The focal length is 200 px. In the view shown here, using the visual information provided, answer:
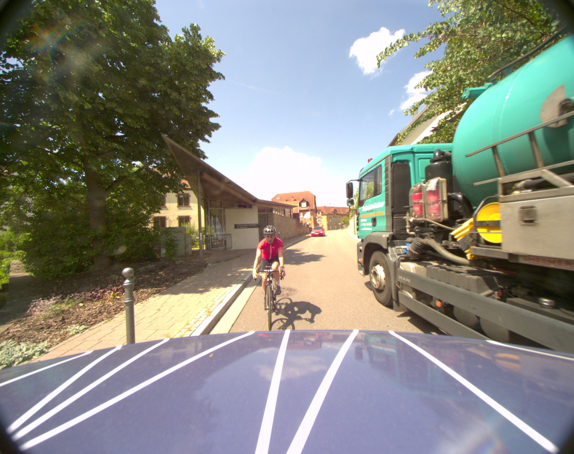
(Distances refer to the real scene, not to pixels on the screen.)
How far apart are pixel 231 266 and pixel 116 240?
14.6 feet

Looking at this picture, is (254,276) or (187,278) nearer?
(254,276)

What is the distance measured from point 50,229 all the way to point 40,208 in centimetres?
437

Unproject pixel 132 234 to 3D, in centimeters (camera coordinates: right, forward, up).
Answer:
(-640, 827, -21)

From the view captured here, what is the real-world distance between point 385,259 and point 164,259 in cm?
914

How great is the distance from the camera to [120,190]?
425 inches

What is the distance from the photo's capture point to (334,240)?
21852 mm

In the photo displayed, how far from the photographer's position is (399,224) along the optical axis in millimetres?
3122

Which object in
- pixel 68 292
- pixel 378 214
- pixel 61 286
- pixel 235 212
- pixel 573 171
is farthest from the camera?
pixel 235 212

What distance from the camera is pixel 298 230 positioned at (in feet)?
96.0

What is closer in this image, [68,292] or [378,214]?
[378,214]

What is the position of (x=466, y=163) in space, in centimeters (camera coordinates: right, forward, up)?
(221, 251, 81)

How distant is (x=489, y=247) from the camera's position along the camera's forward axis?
2.03m

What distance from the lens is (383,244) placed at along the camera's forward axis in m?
3.56

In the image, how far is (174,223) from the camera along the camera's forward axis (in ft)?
94.0

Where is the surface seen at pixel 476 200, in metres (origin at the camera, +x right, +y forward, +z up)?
(1.97, 2.11, 0.30)

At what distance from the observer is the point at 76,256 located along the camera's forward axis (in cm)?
728

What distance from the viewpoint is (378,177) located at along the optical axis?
4188 mm

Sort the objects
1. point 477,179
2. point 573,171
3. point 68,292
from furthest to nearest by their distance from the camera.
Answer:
1. point 68,292
2. point 477,179
3. point 573,171

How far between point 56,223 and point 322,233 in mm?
24391

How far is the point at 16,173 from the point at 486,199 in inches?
587

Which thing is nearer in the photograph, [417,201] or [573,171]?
[573,171]

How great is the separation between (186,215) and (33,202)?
753 inches
